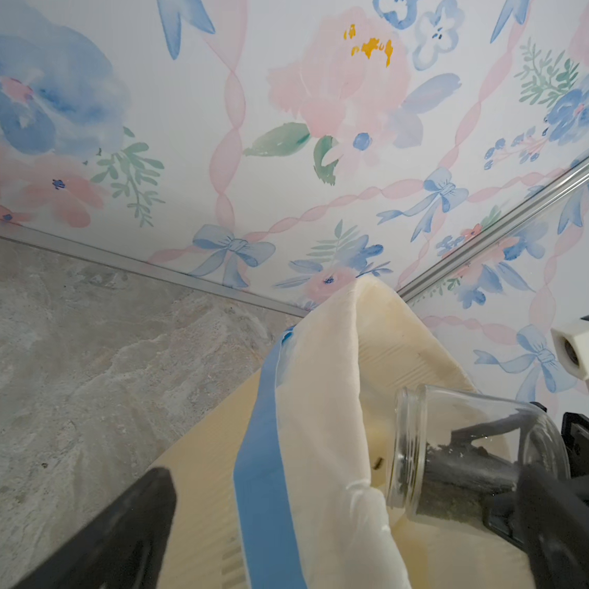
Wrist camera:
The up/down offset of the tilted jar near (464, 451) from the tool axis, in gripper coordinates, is 10.2 cm down.
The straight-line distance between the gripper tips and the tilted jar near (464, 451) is 15.6 cm.
